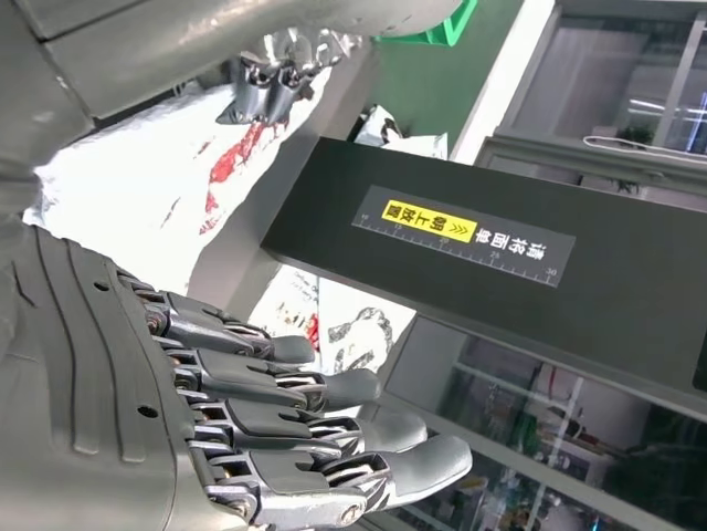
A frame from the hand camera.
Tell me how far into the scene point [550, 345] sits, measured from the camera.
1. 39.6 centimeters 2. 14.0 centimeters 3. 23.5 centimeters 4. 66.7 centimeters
1. 39.6 centimeters

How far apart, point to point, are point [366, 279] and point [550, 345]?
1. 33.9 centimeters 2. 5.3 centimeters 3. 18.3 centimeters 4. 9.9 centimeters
3. 18.3 centimeters

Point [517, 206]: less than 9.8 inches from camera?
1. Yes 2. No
2. No

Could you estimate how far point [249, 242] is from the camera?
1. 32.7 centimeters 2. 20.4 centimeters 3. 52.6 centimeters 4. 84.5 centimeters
3. 52.6 centimeters

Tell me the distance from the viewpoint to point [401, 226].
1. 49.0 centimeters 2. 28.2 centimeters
1. 49.0 centimeters

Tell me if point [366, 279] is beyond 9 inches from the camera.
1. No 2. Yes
2. Yes

